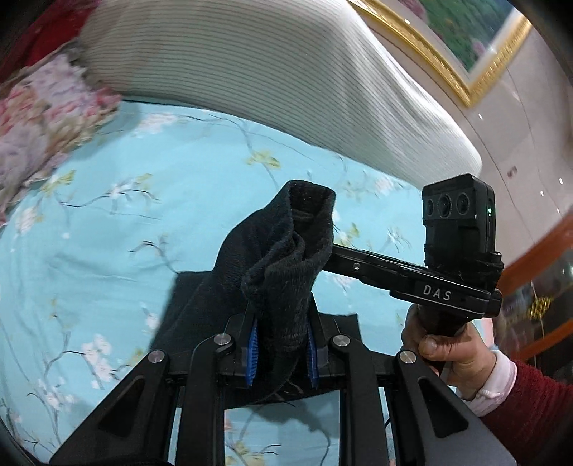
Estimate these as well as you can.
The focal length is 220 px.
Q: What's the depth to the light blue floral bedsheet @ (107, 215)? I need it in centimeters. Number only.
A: 25.8
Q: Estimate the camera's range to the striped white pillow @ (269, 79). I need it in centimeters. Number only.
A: 36.6
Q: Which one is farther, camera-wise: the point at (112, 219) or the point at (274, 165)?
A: point at (274, 165)
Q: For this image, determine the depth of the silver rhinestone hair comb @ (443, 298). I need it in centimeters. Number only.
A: no silver rhinestone hair comb in view
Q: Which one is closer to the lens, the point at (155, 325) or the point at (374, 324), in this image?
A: point at (155, 325)
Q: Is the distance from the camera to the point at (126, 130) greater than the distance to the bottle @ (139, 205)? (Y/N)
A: not found
